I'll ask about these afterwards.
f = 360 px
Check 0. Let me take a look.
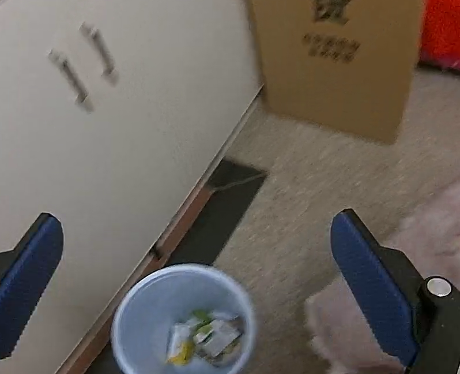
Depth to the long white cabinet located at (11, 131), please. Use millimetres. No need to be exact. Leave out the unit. 437
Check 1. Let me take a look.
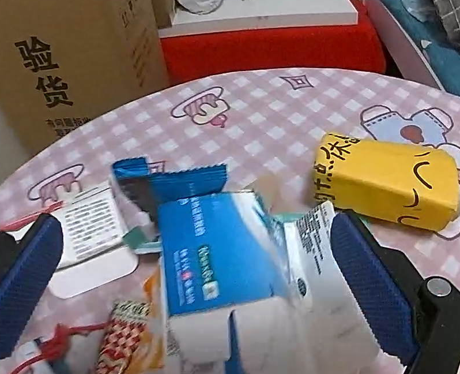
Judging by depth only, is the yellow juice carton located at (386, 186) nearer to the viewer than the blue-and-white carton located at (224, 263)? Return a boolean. false
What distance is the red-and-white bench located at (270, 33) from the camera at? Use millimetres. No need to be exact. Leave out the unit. 1068
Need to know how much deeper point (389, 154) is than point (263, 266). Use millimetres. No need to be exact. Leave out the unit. 50
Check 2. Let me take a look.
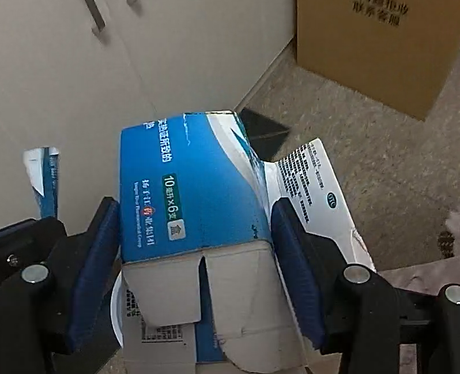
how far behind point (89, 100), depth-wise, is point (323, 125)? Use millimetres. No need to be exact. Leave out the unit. 450
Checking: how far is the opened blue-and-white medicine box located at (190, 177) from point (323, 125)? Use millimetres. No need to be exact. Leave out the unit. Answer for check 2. 869
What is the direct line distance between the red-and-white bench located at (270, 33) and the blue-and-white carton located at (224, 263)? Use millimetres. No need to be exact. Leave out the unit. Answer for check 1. 1070
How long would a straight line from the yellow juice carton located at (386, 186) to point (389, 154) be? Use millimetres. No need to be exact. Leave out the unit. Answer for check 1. 22
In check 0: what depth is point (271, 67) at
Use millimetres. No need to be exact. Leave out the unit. 985
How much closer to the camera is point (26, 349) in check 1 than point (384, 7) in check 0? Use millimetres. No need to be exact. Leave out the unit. 483
